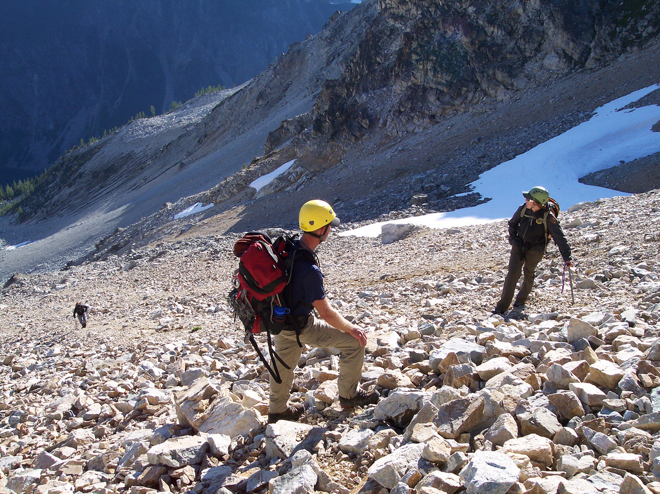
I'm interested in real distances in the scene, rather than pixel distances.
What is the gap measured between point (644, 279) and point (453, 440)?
4.61 metres

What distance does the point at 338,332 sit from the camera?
3902 mm

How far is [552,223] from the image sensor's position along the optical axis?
6012mm

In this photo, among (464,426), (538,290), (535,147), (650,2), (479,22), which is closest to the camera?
(464,426)

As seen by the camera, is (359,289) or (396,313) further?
(359,289)

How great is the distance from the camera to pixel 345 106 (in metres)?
35.2

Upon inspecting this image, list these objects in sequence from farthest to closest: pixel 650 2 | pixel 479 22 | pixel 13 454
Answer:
pixel 479 22
pixel 650 2
pixel 13 454

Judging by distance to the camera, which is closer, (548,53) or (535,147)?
(535,147)

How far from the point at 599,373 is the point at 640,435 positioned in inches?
29.8

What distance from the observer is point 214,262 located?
1738 centimetres

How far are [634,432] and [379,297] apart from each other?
5.67 metres

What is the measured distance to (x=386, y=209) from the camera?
18.8m

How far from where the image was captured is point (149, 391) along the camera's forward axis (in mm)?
5180

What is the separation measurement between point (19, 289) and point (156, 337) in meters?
19.2

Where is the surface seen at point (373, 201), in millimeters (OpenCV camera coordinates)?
(2062, -2139, 21047)

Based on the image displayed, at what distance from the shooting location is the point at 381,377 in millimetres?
4184

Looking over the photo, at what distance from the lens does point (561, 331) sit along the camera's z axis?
4.51 metres

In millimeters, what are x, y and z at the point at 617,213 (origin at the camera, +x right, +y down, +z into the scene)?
(6442, -752, 9961)

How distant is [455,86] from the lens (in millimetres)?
31953

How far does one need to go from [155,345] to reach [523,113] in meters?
25.1

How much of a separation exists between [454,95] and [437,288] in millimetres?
27480

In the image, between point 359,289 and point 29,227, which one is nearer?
point 359,289

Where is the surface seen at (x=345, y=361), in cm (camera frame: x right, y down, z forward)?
(14, 102, 397)
